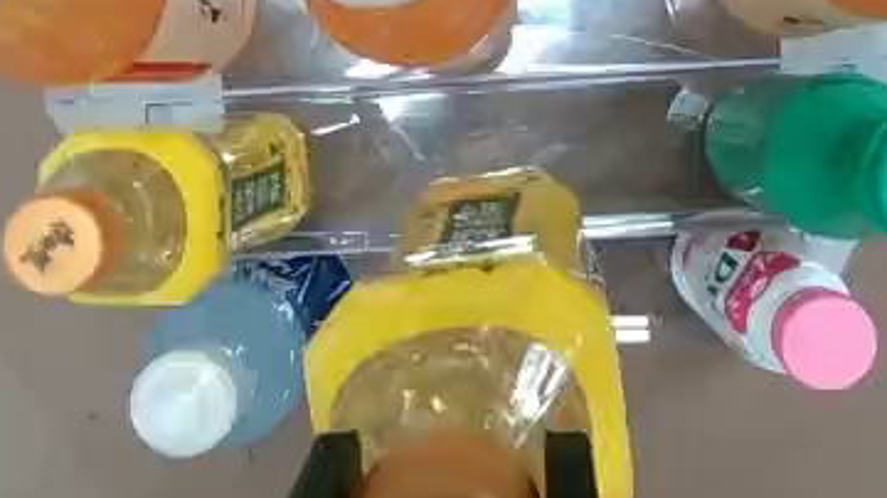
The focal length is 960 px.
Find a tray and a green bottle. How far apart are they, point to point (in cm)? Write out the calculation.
Tray: at (636, 65), depth ≈ 38.5 cm
Green bottle: at (838, 156), depth ≈ 32.8 cm
Gap across the image ≈ 7.2 cm
Depth gap = 38.5 - 32.8 = 5.7 cm
Distance = sqrt(gap across the image^2 + depth gap^2) = sqrt(7.2^2 + 5.7^2) = 9.2 cm
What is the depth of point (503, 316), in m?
0.180
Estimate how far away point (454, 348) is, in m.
0.171
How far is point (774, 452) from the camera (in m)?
0.591
